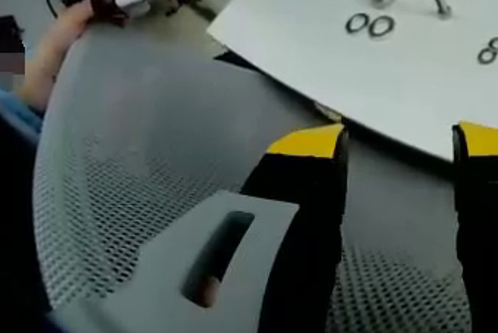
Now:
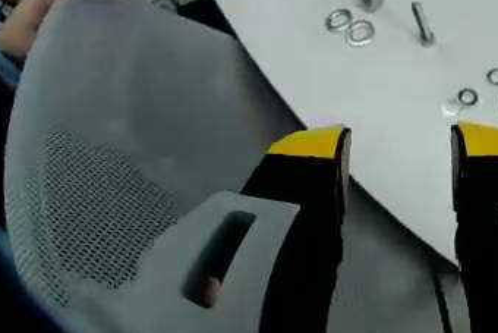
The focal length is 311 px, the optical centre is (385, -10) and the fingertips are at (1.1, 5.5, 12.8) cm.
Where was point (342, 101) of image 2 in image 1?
[376, 87]
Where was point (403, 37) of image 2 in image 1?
[421, 19]
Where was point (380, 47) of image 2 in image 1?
[401, 33]
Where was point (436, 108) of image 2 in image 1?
[468, 64]
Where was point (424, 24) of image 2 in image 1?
out of view
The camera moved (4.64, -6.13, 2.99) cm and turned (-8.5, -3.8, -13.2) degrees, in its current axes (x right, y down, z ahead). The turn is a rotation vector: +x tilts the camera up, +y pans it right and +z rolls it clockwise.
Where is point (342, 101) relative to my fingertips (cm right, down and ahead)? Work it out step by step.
In image 1: (376, 87)
Lens distortion: small
Without the rotation = (376, 87) rotated by (8.5, 3.8, 13.2) degrees = (380, 36)
Shift in y = 36 - 101 = -65 px
Pixels from centre = 36 - (-10) = 46 px
Depth = (focal length * move down - pixels from centre * move ahead) / shift = (311 * (-6.13) - 46 * 2.99) / (-65) = (-1906.43 - 137.54) / (-65) = -2043.97 / (-65) = 31.4 cm
Right of the camera ~ -4.6 cm
Down from the camera ~ 11.9 cm
Offset = (right, down, depth) - fingertips = (-4.6, 11.9, 31.4) - (1.1, 5.5, 12.8) = (-5.7, 6.4, 18.6) cm
Between the fingers? no
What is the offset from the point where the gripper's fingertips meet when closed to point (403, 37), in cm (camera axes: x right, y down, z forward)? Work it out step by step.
In image 1: (421, 19)
Lens distortion: small
Without the rotation = (421, 19) rotated by (8.5, 3.8, 13.2) degrees = (439, -17)
Shift in y = -17 - 37 = -54 px
Pixels from centre = -17 - (-10) = -7 px
Depth = (focal length * move down - pixels from centre * move ahead) / shift = (311 * (-6.13) - (-7) * 2.99) / (-54) = (-1906.43 - (-20.93)) / (-54) = -1885.5 / (-54) = 34.9 cm
Right of the camera = (x - centre x) * depth / focal length = (403 - 385) * 34.9 / 311 = 2.0 cm
Down from the camera = (y - centre y) * depth / focal length = (37 - (-10)) * 34.9 / 311 = 5.3 cm
Offset = (right, down, depth) - fingertips = (2.0, 5.3, 34.9) - (1.1, 5.5, 12.8) = (0.9, -0.2, 22.1) cm
Between the fingers? no
